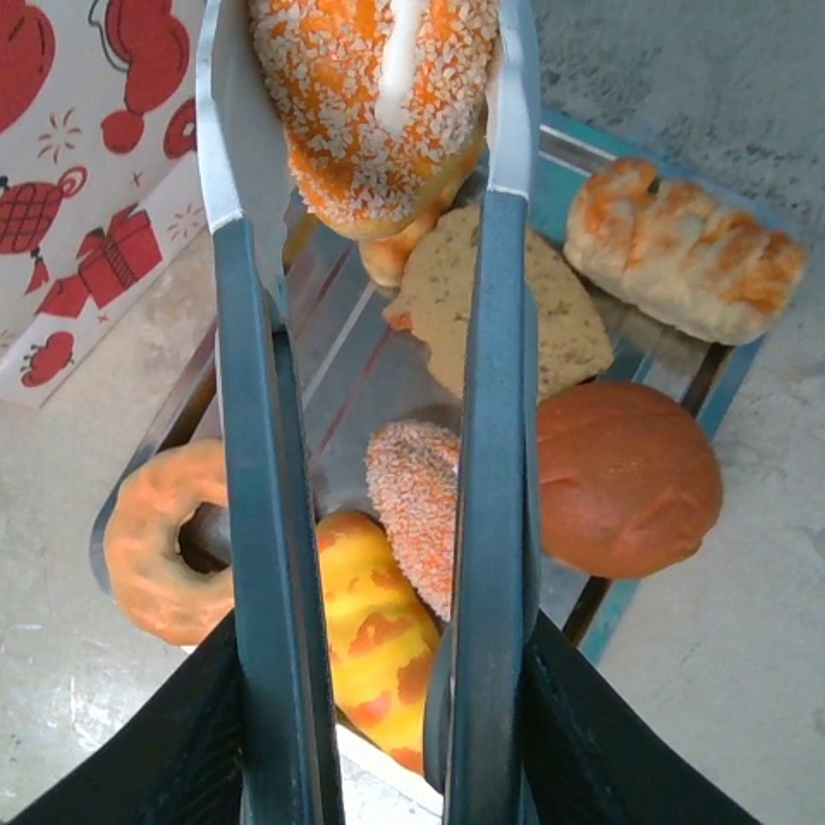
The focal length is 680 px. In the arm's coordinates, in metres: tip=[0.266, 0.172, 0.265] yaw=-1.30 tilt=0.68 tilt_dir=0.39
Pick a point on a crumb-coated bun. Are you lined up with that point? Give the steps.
Crumb-coated bun: at (375, 103)
Where the gripper would land, going straight down: (433, 571)
Offset right in the image ≈ -0.003 m
Offset up in the image ≈ 0.100 m
Image right, in the arm's axes = (cos(yaw), sin(yaw)) = (cos(-1.30), sin(-1.30)) = (0.267, -0.964)
Image up, in the arm's axes = (-sin(yaw), cos(yaw)) = (0.964, 0.267)
Move = offset right * image right + offset up * image up = -0.003 * (0.267, -0.964) + 0.100 * (0.964, 0.267) = (0.096, 0.030) m
Target = tip + move = (0.266, 0.172) + (0.096, 0.030) = (0.362, 0.202) m
Length of the move = sqrt(0.096^2 + 0.030^2) = 0.101 m
Lined up (within 0.02 m)? 0.101 >= 0.02, so no
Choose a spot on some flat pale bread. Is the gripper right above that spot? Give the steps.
Flat pale bread: at (561, 327)
Where the gripper would land, going straight down: (433, 571)
Offset right in the image ≈ 0.065 m
Offset up in the image ≈ 0.118 m
Image right, in the arm's axes = (cos(yaw), sin(yaw)) = (cos(-1.30), sin(-1.30)) = (0.267, -0.964)
Image up, in the arm's axes = (-sin(yaw), cos(yaw)) = (0.964, 0.267)
Move = offset right * image right + offset up * image up = 0.065 * (0.267, -0.964) + 0.118 * (0.964, 0.267) = (0.131, -0.031) m
Target = tip + move = (0.266, 0.172) + (0.131, -0.031) = (0.397, 0.141) m
Length of the move = sqrt(0.131^2 + (-0.031)^2) = 0.135 m
Lined up (within 0.02 m)? 0.135 >= 0.02, so no
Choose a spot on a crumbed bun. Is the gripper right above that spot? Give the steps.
Crumbed bun: at (418, 499)
Where the gripper would land, going straight down: (433, 571)
Offset right in the image ≈ -0.006 m
Offset up in the image ≈ 0.032 m
Image right, in the arm's axes = (cos(yaw), sin(yaw)) = (cos(-1.30), sin(-1.30)) = (0.267, -0.964)
Image up, in the arm's axes = (-sin(yaw), cos(yaw)) = (0.964, 0.267)
Move = offset right * image right + offset up * image up = -0.006 * (0.267, -0.964) + 0.032 * (0.964, 0.267) = (0.029, 0.014) m
Target = tip + move = (0.266, 0.172) + (0.029, 0.014) = (0.295, 0.186) m
Length of the move = sqrt(0.029^2 + 0.014^2) = 0.032 m
Lined up (within 0.02 m)? 0.032 >= 0.02, so no
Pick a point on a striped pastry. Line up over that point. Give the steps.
Striped pastry: at (684, 250)
Where the gripper would land, going straight down: (433, 571)
Offset right in the image ≈ 0.120 m
Offset up in the image ≈ 0.145 m
Image right, in the arm's axes = (cos(yaw), sin(yaw)) = (cos(-1.30), sin(-1.30)) = (0.267, -0.964)
Image up, in the arm's axes = (-sin(yaw), cos(yaw)) = (0.964, 0.267)
Move = offset right * image right + offset up * image up = 0.120 * (0.267, -0.964) + 0.145 * (0.964, 0.267) = (0.172, -0.077) m
Target = tip + move = (0.266, 0.172) + (0.172, -0.077) = (0.438, 0.095) m
Length of the move = sqrt(0.172^2 + (-0.077)^2) = 0.188 m
Already lined up (within 0.02 m)? 0.188 >= 0.02, so no
